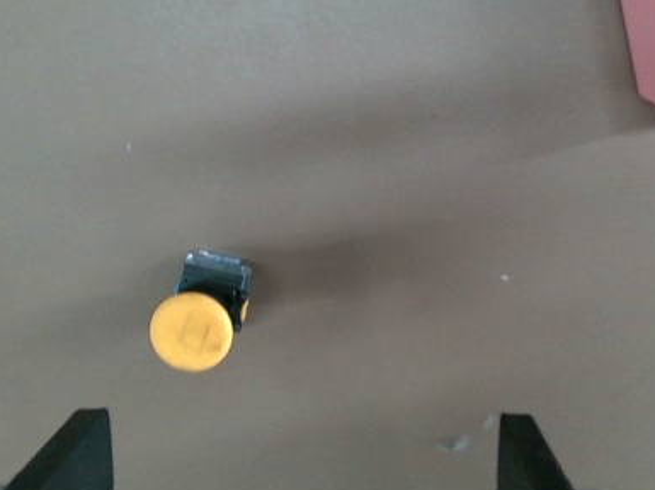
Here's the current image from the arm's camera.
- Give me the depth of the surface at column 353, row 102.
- 35.9 centimetres
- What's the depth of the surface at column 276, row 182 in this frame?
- 37.3 centimetres
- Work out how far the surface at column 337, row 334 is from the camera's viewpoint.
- 40.1 centimetres
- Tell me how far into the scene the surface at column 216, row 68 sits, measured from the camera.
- 35.4 centimetres
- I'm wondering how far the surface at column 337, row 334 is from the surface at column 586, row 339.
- 15.2 centimetres
